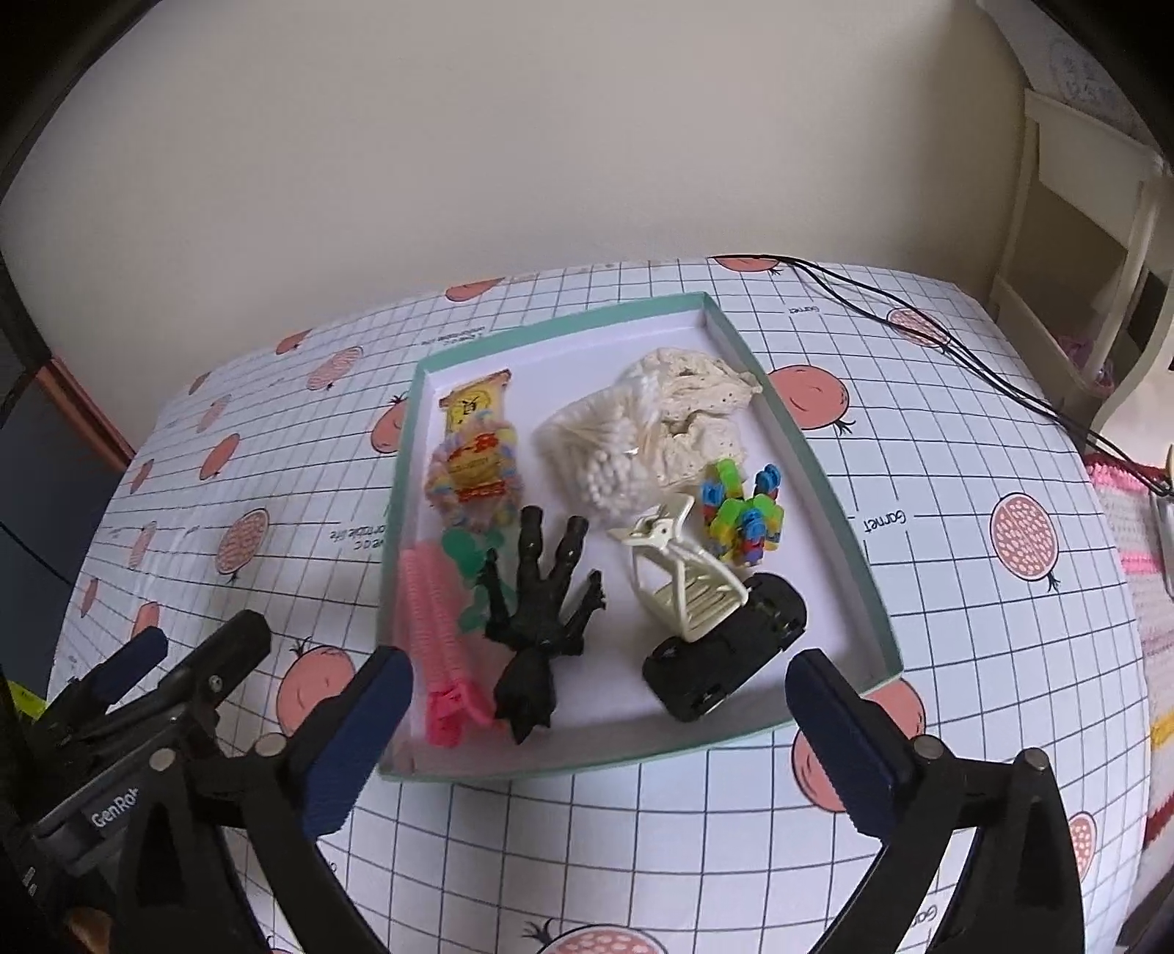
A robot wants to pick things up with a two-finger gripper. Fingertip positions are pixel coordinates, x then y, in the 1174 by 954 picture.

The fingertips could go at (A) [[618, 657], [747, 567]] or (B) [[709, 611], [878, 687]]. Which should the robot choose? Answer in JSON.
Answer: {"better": "A", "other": "finger_hits_object"}

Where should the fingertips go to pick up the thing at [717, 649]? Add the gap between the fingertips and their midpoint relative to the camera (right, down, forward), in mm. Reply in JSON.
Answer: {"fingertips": [[613, 564], [796, 655]], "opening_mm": 89, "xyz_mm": [45, 38, 182]}

